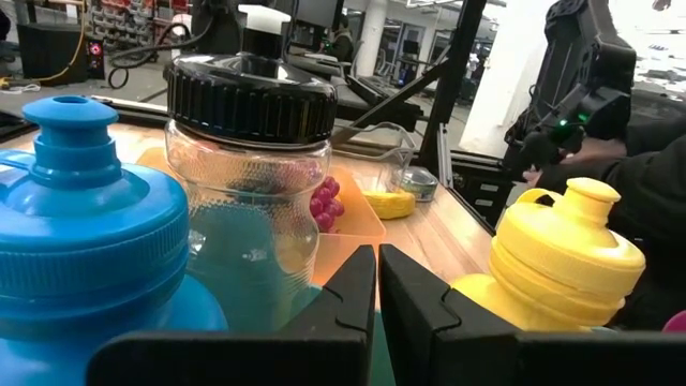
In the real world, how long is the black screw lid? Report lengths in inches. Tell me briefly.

It's 2.5 inches long.

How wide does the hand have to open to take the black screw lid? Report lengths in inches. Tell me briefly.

Around 1.3 inches, I'd say.

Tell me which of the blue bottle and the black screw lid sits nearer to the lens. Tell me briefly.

The blue bottle is in front.

